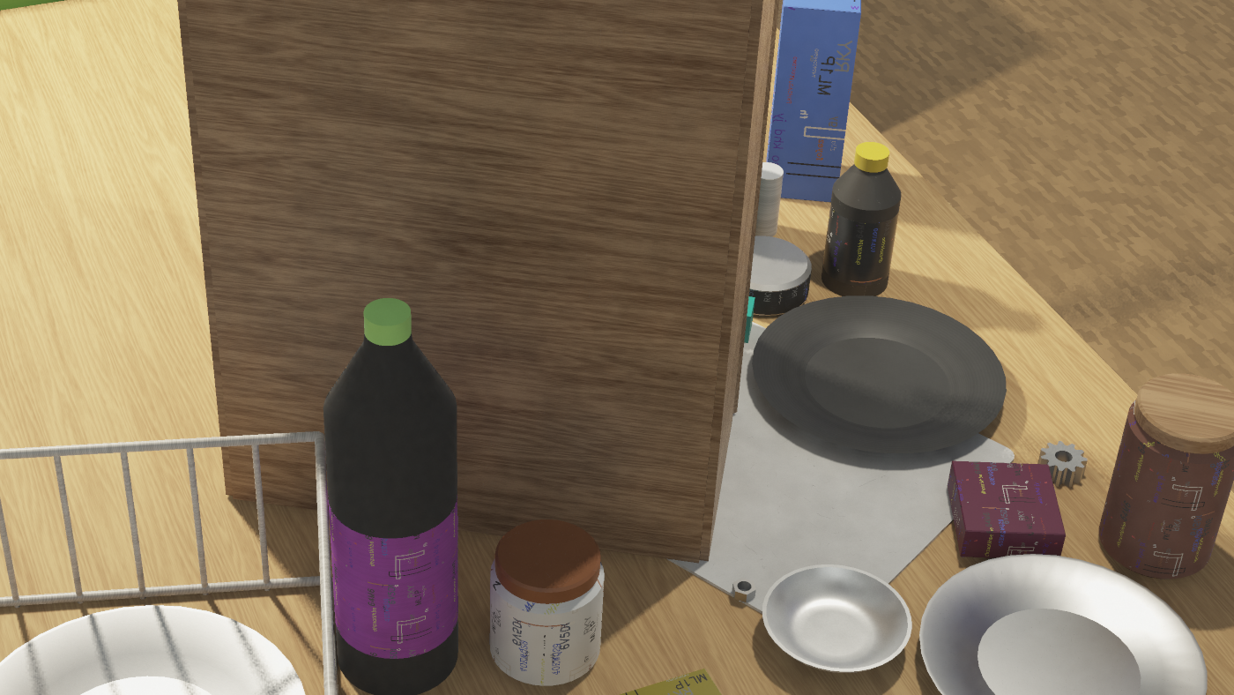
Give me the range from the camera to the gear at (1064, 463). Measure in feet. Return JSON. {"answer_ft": 5.5}
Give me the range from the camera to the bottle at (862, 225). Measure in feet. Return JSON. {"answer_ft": 6.0}
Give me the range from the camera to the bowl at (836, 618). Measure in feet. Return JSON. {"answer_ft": 5.0}
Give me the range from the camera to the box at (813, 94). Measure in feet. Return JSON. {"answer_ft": 6.3}
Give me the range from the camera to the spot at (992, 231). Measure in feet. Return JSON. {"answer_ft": 11.3}
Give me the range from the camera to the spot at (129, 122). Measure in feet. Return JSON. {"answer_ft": 6.7}
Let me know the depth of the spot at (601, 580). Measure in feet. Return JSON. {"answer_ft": 4.7}
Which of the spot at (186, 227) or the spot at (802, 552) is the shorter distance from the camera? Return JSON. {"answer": "spot at (802, 552)"}
